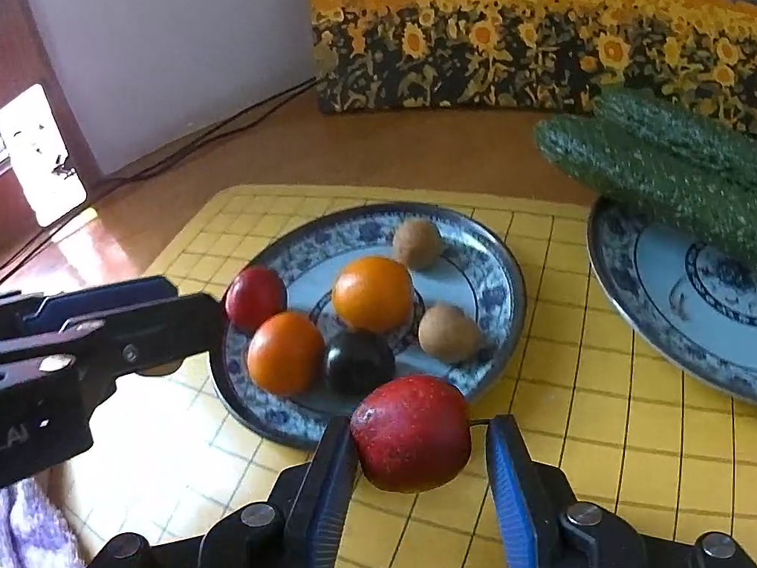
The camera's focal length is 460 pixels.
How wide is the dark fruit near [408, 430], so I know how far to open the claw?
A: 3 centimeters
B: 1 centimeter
A
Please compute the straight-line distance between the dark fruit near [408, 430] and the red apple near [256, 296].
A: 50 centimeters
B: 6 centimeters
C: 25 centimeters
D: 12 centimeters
D
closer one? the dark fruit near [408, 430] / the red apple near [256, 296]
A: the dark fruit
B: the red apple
A
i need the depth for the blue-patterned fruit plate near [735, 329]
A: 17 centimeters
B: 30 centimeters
A
